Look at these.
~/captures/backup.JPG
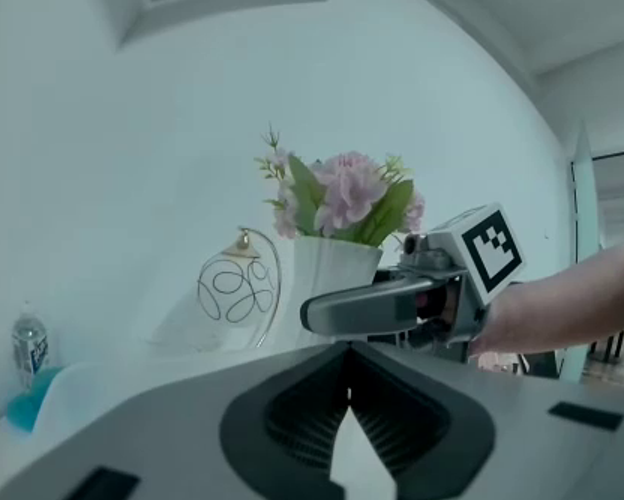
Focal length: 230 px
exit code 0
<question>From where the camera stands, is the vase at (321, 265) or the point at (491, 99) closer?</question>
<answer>the vase at (321, 265)</answer>
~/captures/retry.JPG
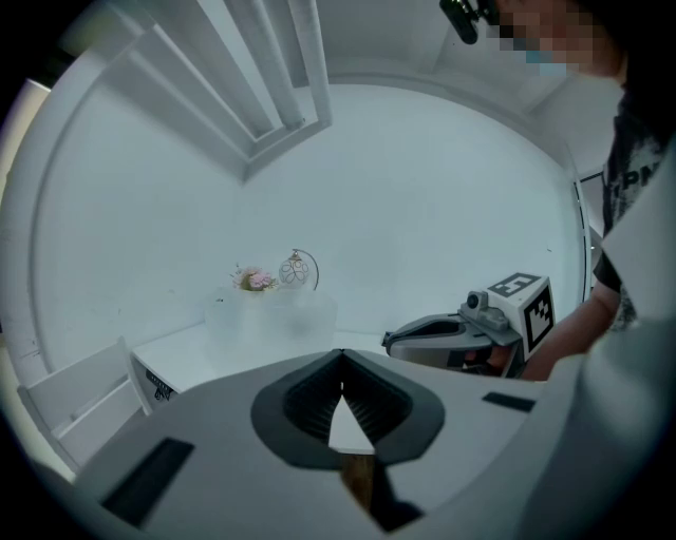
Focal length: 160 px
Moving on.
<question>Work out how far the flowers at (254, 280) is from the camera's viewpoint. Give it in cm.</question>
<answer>44.3 centimetres</answer>
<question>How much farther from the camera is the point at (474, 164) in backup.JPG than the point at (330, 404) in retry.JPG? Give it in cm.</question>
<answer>67.8 centimetres</answer>
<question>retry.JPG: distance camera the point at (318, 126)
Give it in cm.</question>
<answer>80.4 centimetres</answer>
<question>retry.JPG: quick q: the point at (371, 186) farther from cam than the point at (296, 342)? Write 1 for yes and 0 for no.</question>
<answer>1</answer>
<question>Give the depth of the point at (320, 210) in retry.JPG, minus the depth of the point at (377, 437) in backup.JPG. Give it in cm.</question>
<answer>73.0 centimetres</answer>
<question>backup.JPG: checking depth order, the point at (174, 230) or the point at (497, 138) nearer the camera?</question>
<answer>the point at (174, 230)</answer>
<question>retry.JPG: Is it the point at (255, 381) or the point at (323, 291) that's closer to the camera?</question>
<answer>the point at (255, 381)</answer>
